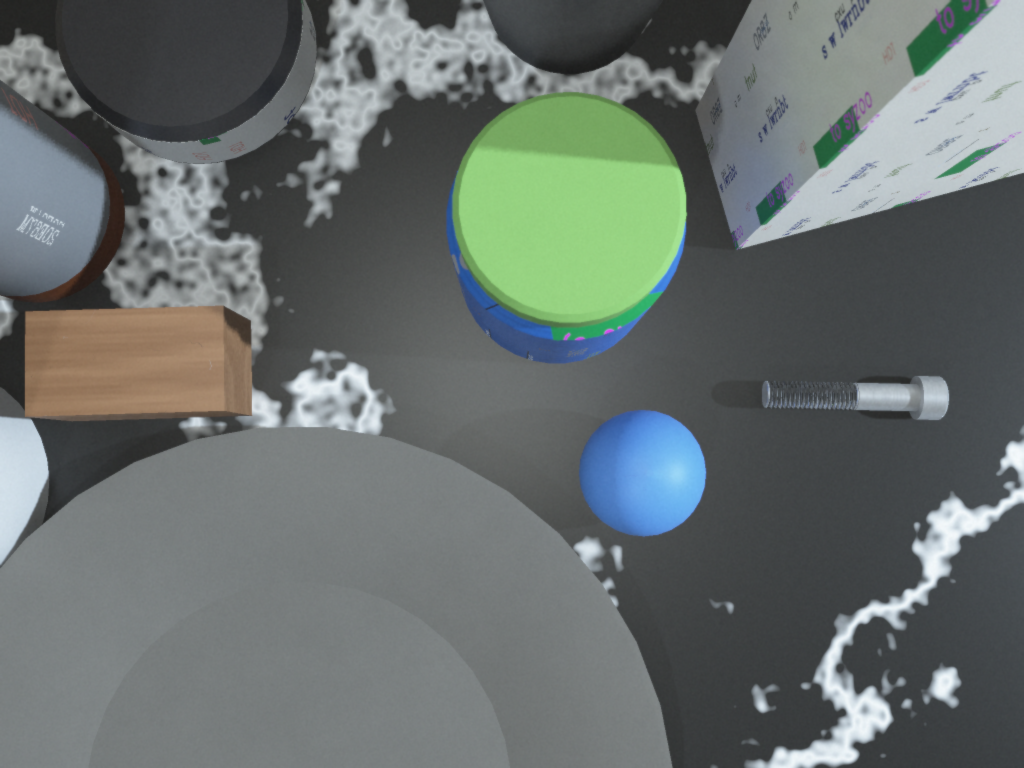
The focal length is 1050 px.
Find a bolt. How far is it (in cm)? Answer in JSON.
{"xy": [863, 396], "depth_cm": 37.0}
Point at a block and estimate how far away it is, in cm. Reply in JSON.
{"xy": [137, 363], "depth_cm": 34.7}
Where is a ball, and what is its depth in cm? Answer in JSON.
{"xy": [642, 473], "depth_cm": 33.8}
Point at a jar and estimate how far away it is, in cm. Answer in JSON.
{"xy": [565, 225], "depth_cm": 28.9}
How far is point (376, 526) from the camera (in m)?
0.37
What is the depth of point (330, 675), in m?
0.37
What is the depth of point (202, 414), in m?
0.36
